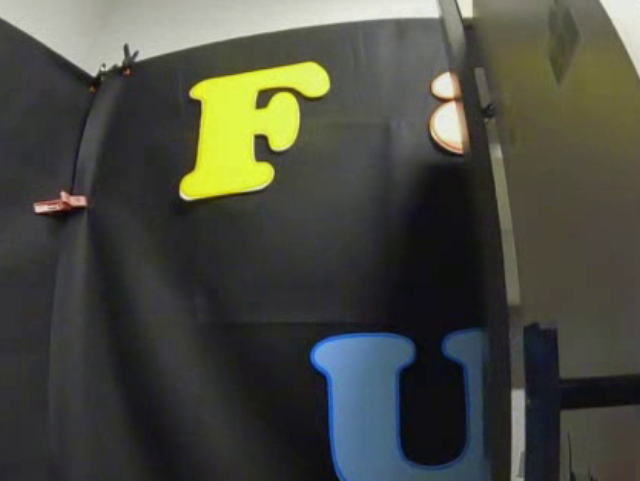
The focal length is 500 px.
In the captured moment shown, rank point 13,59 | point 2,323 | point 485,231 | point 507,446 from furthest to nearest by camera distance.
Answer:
1. point 13,59
2. point 2,323
3. point 485,231
4. point 507,446

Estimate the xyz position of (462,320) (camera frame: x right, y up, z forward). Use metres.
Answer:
(0.219, -0.133, 0.721)

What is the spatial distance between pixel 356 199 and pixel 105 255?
1.540 feet

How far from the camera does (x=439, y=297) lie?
0.74m

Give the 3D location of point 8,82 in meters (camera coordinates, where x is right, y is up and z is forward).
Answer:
(-0.597, 0.398, 0.785)

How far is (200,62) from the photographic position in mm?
1002

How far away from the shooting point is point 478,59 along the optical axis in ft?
1.35

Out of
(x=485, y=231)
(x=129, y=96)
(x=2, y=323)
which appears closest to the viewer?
(x=485, y=231)

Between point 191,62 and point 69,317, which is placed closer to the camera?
point 69,317

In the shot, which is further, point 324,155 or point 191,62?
point 191,62

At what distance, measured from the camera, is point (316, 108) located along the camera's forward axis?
904 mm

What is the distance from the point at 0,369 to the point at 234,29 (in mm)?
921

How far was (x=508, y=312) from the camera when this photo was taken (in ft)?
1.09

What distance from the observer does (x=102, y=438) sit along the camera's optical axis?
2.430 ft

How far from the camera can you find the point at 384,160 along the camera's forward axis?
0.84 meters

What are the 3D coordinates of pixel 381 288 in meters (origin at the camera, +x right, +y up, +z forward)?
(0.096, -0.084, 0.764)

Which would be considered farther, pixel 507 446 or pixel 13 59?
pixel 13 59

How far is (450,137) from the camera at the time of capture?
0.83 meters

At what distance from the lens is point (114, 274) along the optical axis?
842 millimetres

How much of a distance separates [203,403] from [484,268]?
57.8 centimetres

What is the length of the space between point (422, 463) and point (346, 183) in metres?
0.53

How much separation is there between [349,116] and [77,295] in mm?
612

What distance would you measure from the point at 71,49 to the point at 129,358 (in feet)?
2.87
